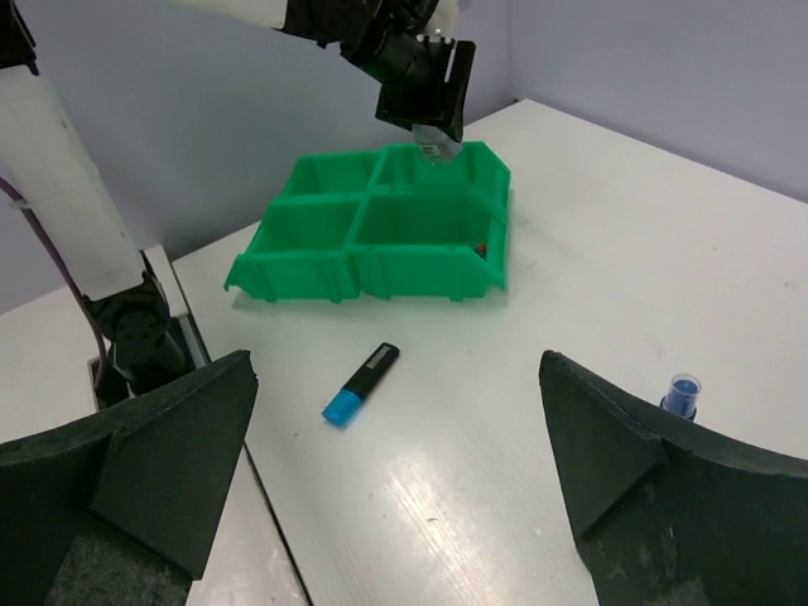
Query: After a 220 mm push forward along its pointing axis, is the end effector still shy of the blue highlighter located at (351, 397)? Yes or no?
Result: no
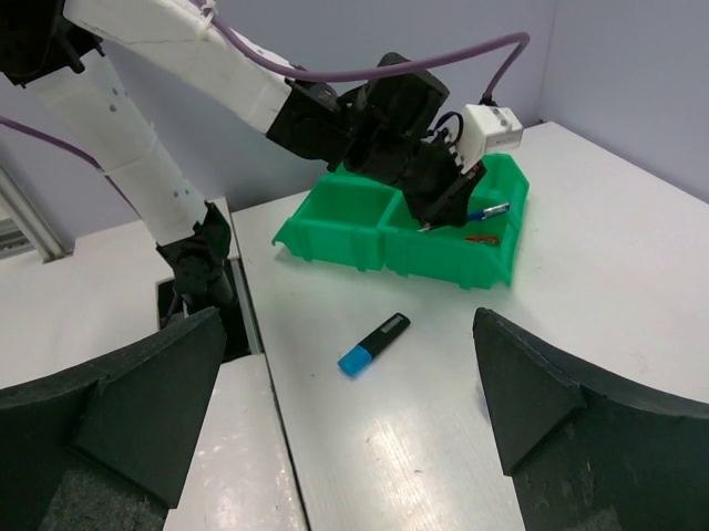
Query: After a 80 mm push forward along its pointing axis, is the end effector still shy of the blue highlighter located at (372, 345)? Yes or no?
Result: yes
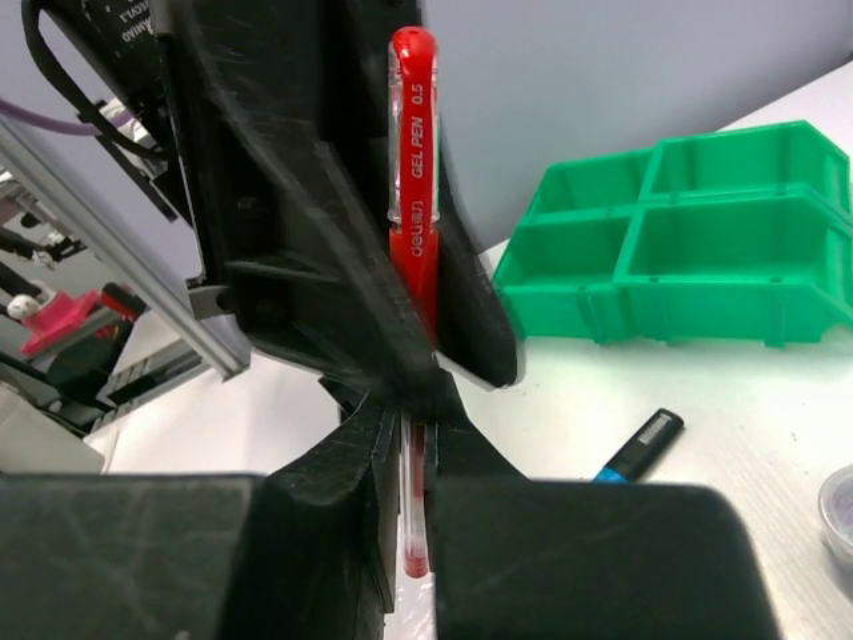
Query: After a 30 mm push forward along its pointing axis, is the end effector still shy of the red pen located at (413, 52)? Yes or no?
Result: no
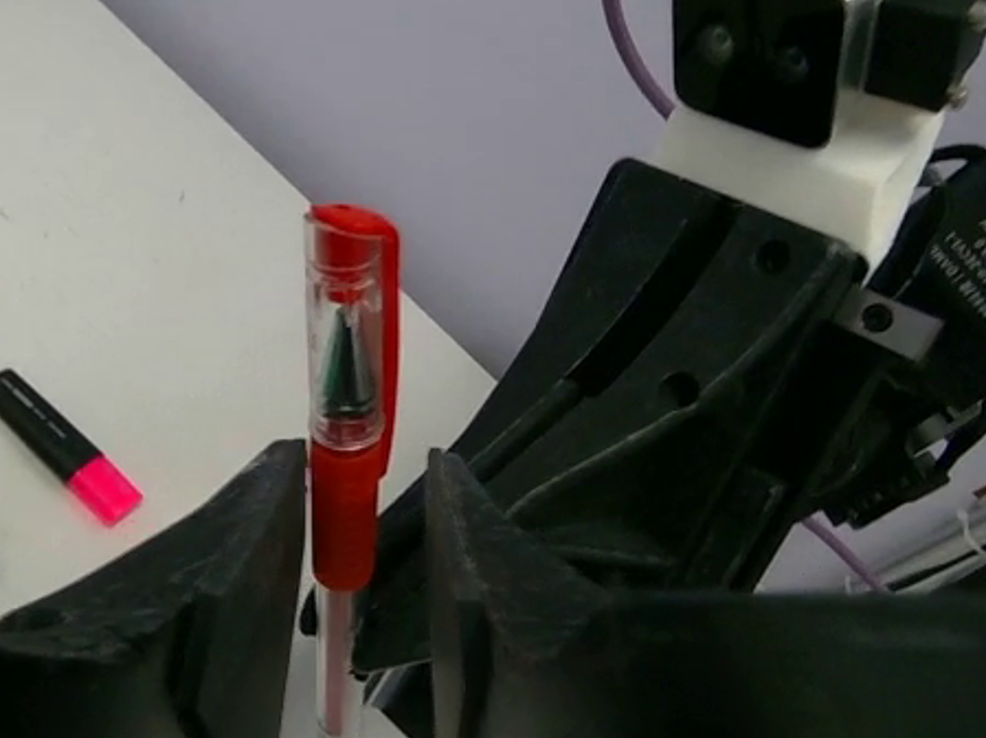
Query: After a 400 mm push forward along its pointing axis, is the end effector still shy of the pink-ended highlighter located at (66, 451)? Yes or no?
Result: no
